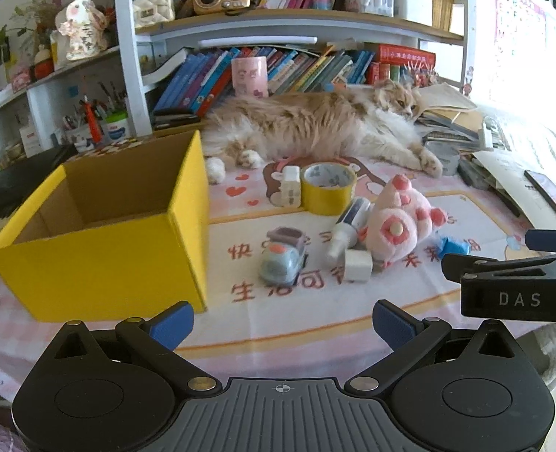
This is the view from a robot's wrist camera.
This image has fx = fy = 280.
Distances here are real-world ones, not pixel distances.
Straight-line distance, the spot at pixel 451,210 to the spot at pixel 451,263: 28 cm.
The distance from the camera to the spot at pixel 399,50 is 65 cm.
From the viewpoint of this photo, the spot at pixel 434,154 is 47 cm away.
Along the viewing axis, the spot at pixel 448,113 lies beyond the spot at pixel 451,263 by 37 cm.
In the real scene, the spot at pixel 399,50 and the spot at pixel 187,74 are separated by 61 cm, point to point.
The 3D distance between the spot at pixel 448,113 and the spot at pixel 434,154 comes to 17 cm.
In the comparison between the spot at pixel 451,210 and the spot at pixel 361,163, the closer to the camera is the spot at pixel 451,210.
Measured from the camera, the spot at pixel 187,74 is 63 cm away.
